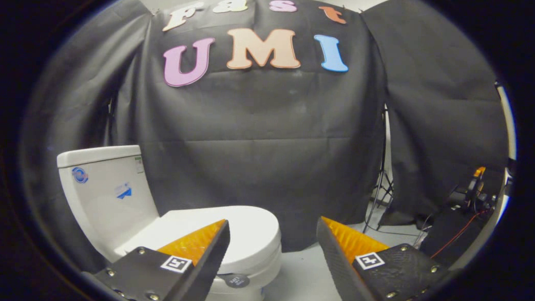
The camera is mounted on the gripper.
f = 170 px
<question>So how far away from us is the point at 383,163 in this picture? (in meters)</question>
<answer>Its depth is about 0.825 meters.</answer>
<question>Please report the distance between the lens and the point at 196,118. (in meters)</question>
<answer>It's roughly 0.726 meters from the lens.</answer>
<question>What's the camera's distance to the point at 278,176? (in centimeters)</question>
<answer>74.2 centimeters or so.</answer>
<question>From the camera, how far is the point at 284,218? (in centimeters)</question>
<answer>Close to 75.6 centimeters.</answer>
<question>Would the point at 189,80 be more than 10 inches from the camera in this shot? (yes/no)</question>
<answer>yes</answer>
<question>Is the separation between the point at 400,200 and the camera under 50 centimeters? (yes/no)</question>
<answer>no</answer>
